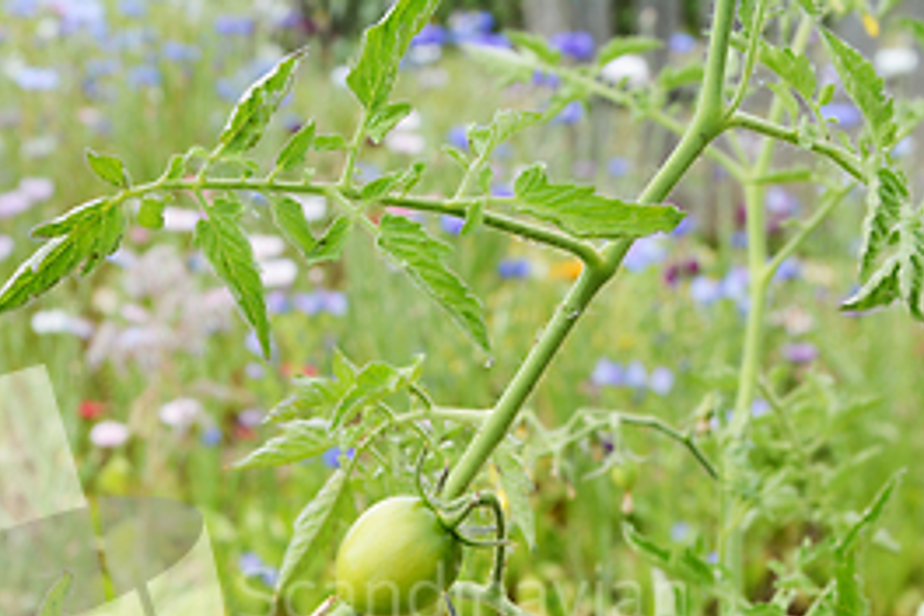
viewer distance to the tomato leaf @ (x=589, y=208): 56.3 centimetres
est. distance the unripe tomato fruit @ (x=397, y=558) to the tomato leaf @ (x=589, y=208): 11.0 centimetres
the unripe tomato fruit @ (x=397, y=558) aperture needed: 3.6 centimetres
the unripe tomato fruit @ (x=397, y=558) depth (from camera): 59.3 centimetres
